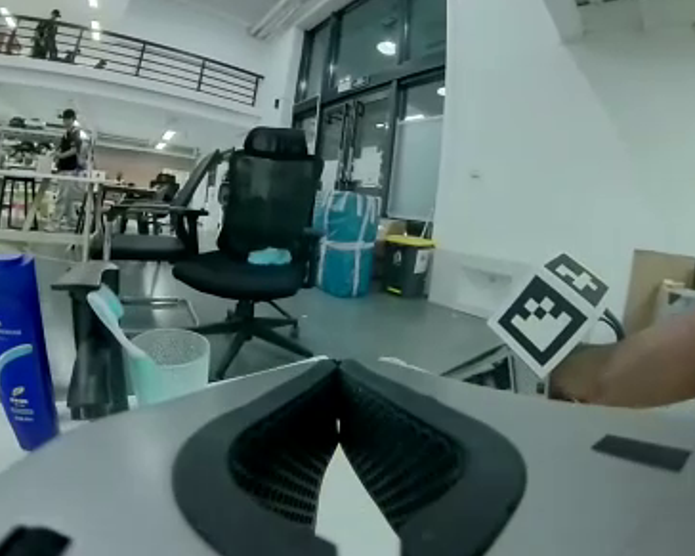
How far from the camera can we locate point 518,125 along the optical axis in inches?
76.68

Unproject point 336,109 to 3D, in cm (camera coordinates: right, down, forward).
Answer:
(-14.5, -258.8, 394.9)

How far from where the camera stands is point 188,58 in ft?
12.839

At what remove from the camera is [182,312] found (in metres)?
1.585

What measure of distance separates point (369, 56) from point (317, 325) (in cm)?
388.0

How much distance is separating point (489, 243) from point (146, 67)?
5.835 metres

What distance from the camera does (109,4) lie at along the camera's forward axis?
9.179 ft

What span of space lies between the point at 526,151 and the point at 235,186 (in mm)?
2160

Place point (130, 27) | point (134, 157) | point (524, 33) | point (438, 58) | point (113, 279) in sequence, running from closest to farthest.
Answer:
1. point (113, 279)
2. point (524, 33)
3. point (438, 58)
4. point (130, 27)
5. point (134, 157)

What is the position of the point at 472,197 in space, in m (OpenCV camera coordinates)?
(1.106, -0.673, 2.351)

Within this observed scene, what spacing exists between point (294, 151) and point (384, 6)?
3821 mm

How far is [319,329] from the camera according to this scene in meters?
1.729

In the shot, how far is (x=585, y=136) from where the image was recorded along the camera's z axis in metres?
1.602

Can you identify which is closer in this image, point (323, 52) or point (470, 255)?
point (470, 255)

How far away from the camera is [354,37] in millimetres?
3594

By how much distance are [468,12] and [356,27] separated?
2.389m

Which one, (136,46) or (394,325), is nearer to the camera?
(394,325)

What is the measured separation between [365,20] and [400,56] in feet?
4.354

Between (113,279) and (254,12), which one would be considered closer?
(113,279)

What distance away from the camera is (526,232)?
206.6cm

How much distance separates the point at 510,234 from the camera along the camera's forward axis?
7.077ft

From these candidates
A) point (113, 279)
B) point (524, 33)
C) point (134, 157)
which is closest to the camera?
point (113, 279)

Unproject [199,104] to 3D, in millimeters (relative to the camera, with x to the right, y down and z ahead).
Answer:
(-2670, -3034, 4150)
